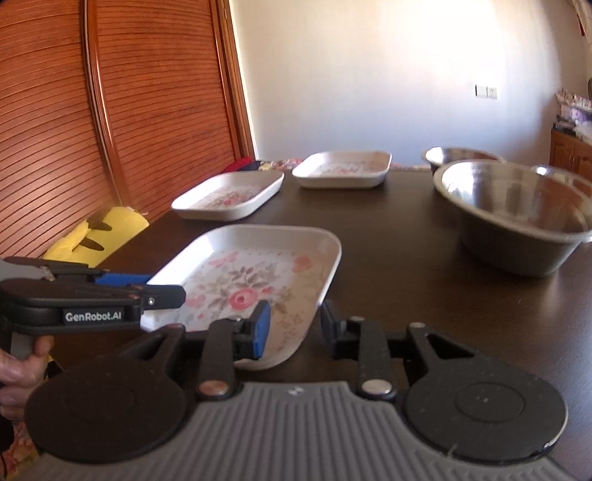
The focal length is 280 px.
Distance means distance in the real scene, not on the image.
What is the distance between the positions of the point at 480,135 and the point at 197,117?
1.902 metres

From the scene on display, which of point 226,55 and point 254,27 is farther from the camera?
point 254,27

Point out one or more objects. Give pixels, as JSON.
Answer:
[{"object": "white floral plate", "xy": [251, 273]}]

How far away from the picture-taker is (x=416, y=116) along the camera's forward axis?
174.2cm

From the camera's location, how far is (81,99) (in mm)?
555

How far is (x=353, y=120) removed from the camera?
6.344 ft

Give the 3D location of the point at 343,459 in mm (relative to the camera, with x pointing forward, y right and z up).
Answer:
(36, 8, -38)

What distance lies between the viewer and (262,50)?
185.3cm

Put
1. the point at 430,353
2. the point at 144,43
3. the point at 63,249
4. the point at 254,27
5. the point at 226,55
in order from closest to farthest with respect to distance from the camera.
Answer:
the point at 430,353 → the point at 63,249 → the point at 144,43 → the point at 226,55 → the point at 254,27

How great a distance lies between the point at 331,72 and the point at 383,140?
25.95 inches

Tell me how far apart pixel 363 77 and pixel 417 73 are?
407 mm

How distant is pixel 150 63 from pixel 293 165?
886 mm

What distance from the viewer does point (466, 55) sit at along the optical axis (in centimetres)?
134.5

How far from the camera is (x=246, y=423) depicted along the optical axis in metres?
0.045

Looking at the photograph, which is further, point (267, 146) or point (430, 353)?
point (267, 146)

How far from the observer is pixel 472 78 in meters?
1.419

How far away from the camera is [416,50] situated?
1.481m

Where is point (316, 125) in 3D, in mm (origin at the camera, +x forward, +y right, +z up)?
(2056, 160, 913)
